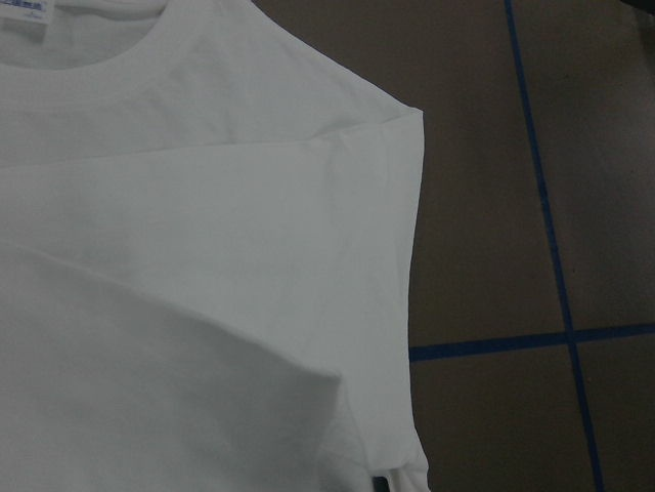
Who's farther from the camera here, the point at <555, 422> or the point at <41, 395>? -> point at <555, 422>
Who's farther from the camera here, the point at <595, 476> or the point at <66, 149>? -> point at <595, 476>
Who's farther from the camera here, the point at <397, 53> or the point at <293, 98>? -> point at <397, 53>
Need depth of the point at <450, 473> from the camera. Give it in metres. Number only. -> 0.315
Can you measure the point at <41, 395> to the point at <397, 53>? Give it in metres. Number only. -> 0.345
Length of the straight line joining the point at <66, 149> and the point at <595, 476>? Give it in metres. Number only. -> 0.440
